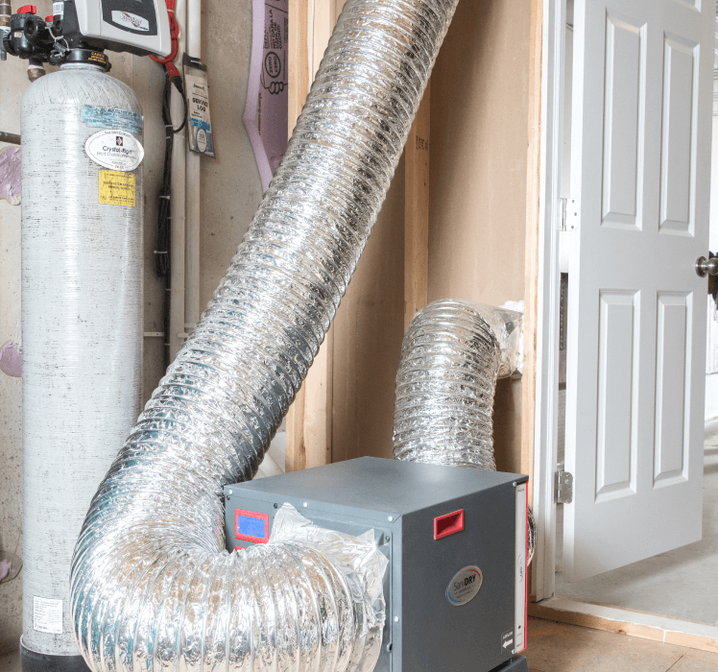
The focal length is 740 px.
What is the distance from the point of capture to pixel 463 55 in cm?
242

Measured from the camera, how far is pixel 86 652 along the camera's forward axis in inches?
45.6

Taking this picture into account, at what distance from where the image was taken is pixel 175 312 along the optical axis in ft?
7.88

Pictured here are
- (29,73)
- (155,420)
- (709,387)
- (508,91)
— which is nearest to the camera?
(155,420)

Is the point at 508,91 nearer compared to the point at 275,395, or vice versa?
the point at 275,395

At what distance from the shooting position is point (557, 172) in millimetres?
2191

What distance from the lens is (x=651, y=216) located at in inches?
96.5

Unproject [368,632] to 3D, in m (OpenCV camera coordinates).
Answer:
(0.01, 0.47, 1.17)

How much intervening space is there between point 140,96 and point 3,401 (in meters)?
1.02

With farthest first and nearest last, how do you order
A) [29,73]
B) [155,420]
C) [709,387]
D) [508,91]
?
[709,387]
[508,91]
[29,73]
[155,420]

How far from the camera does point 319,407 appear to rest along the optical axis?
2430mm

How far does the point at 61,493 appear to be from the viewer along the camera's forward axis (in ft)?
5.61

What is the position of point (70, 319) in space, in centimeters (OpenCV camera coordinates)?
(-66, -4, 170)

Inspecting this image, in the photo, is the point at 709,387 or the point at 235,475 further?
the point at 709,387

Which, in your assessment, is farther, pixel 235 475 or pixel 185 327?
pixel 185 327

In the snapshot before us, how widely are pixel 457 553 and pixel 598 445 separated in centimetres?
111

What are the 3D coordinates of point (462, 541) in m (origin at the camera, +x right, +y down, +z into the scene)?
(0.19, 0.37, 1.34)

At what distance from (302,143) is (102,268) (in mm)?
547

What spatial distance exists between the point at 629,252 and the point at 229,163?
1.39 meters

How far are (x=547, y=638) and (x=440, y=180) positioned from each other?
4.74ft

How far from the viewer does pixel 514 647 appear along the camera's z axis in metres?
1.50

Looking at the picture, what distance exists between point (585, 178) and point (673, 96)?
609 millimetres

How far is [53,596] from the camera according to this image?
172cm
